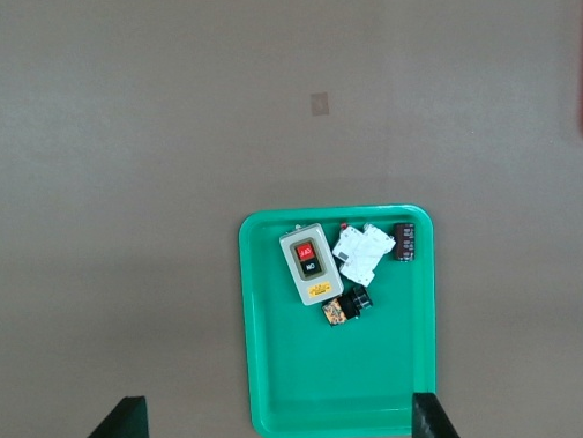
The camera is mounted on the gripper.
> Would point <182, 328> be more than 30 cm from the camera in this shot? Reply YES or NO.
YES
